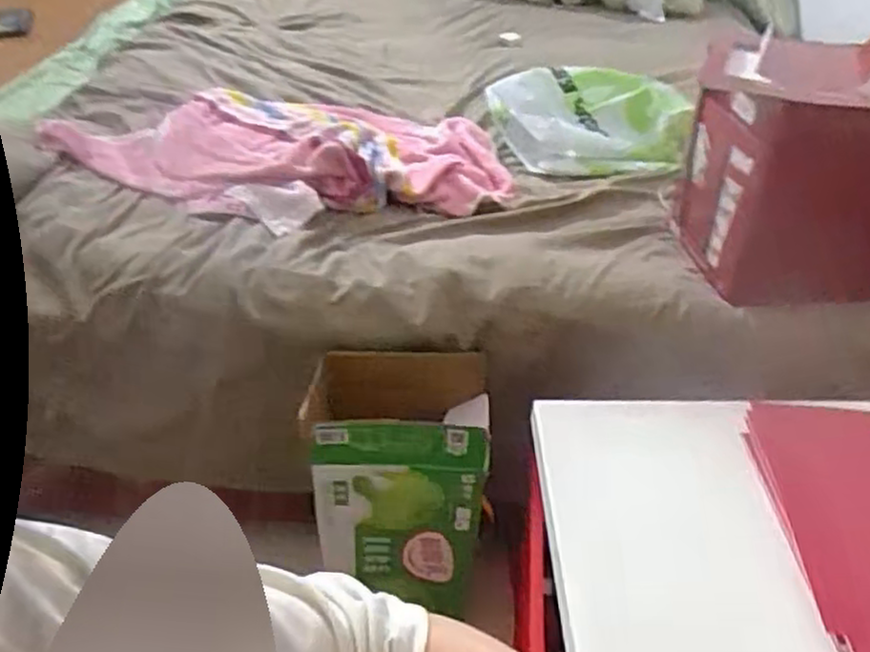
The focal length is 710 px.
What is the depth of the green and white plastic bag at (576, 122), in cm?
111.7
